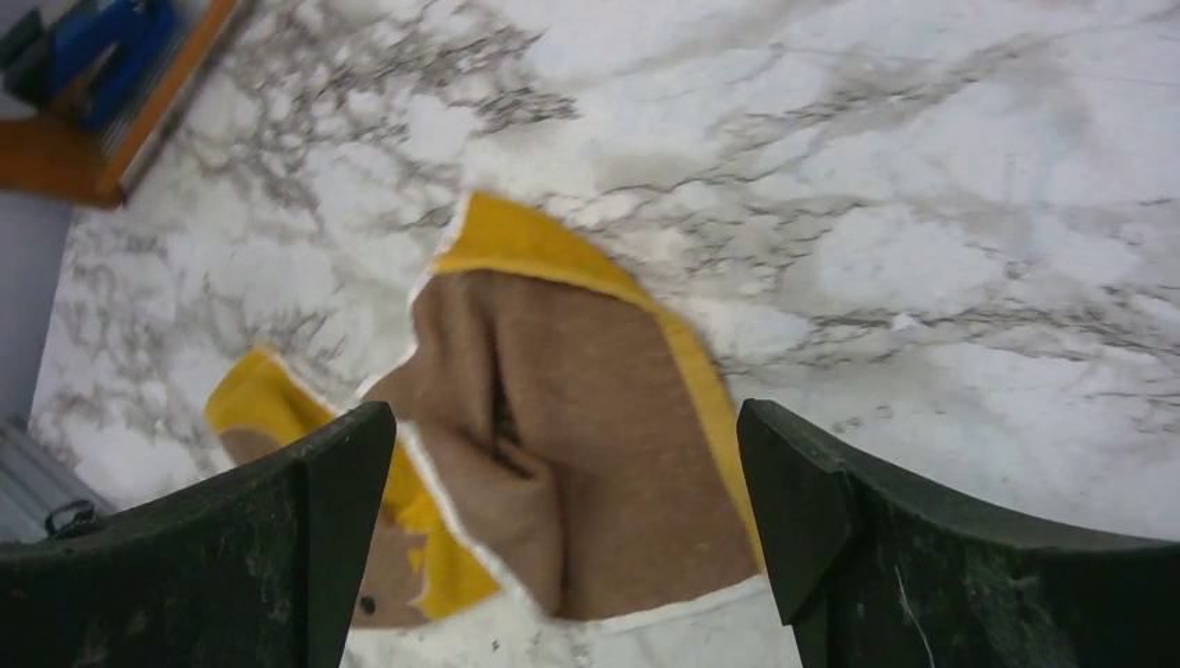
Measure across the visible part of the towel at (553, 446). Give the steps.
Real span ~ 19.9 cm
Endpoints: (547, 218), (559, 619)
Apparent span = sqrt((559 - 547)**2 + (619 - 218)**2) = 401 px
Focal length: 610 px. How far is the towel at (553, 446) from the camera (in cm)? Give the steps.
Distance from the camera = focal length * real span / apparent span = 610 * 19.9 / 401 = 30.3 cm
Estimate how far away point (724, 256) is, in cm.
27.6
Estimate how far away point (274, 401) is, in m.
0.391
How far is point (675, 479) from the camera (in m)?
0.276
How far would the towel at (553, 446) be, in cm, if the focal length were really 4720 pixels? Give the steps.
Distance from the camera = focal length * real span / apparent span = 4720 * 19.9 / 401 = 234.2 cm
